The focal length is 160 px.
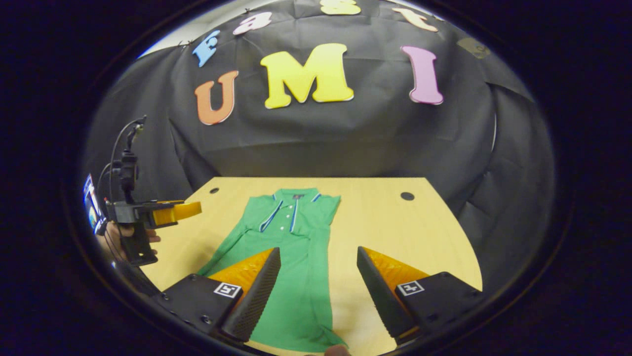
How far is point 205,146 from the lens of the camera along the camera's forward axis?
66.6 centimetres

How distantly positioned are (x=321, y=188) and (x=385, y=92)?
0.484m

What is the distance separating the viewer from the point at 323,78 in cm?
46.4

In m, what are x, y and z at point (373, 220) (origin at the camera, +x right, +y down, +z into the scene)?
(0.160, 0.124, 0.418)

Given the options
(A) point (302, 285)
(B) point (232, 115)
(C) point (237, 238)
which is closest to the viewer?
(A) point (302, 285)

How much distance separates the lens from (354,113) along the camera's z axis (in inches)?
20.14

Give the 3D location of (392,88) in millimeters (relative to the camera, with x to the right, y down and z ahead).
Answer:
(276, -385, 429)

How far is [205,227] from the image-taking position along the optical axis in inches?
16.24

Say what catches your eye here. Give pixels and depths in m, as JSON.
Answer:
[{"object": "sleeve", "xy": [224, 252], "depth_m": 0.318}, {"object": "shirt", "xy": [291, 257], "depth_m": 0.323}]

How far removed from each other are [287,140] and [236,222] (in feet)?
1.296

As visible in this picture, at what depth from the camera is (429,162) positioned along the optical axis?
0.550 m

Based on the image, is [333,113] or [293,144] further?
[293,144]

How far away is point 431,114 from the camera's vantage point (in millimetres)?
439

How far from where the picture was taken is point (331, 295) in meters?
0.228

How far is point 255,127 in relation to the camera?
0.597m

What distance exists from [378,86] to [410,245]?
0.581 m

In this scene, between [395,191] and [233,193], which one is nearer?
[395,191]

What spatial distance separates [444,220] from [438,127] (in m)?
0.409
